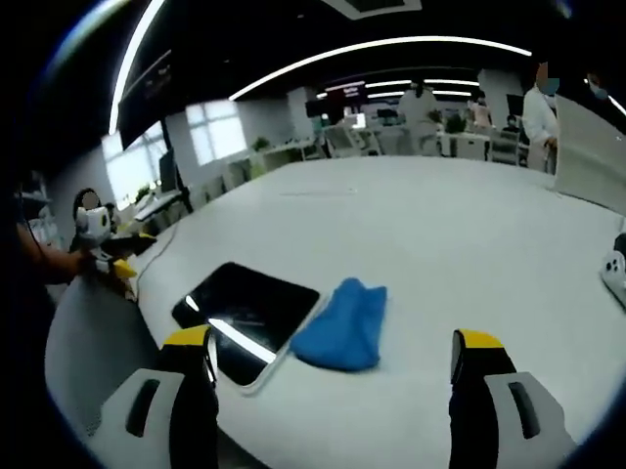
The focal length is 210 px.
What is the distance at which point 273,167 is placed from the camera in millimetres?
4137

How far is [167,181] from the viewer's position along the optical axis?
0.849m

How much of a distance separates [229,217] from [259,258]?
34.1 cm

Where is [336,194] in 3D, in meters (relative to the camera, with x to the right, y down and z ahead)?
(0.038, -0.133, 0.603)

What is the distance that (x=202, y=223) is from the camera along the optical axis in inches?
25.75

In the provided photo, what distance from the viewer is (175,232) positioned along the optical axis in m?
0.656

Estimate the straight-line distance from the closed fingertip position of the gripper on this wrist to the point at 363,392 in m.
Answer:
0.086

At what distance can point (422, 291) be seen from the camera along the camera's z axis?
23.4cm

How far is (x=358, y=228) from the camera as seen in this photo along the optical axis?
1.328 ft

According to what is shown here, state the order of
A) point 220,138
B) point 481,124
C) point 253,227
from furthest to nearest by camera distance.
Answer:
point 220,138
point 481,124
point 253,227

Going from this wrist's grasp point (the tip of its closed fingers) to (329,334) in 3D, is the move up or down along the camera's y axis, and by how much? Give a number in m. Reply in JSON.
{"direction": "down", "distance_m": 0.038}

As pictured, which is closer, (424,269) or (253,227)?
(424,269)

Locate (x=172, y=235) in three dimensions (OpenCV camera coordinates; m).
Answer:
(-0.571, -0.014, 0.626)

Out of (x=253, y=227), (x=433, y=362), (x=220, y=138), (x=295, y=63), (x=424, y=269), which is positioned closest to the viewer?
(x=433, y=362)

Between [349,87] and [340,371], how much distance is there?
326.7 centimetres

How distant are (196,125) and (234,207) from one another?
4901 mm

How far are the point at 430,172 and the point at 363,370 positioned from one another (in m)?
0.740

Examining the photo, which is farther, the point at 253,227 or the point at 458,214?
the point at 253,227

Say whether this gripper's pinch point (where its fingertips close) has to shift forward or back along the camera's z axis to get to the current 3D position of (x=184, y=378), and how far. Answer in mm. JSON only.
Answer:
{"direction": "back", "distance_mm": 77}

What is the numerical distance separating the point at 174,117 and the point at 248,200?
489.9 centimetres

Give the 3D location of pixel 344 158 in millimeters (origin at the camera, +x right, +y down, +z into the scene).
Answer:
(124, -487, 1173)

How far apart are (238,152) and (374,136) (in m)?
4.387

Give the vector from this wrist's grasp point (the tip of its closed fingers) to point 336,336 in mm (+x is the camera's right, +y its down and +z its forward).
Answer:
(1, 39, 57)

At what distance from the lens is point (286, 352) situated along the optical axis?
0.195m

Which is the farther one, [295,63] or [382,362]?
[295,63]

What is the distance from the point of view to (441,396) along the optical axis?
0.119 m

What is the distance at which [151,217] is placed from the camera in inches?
28.40
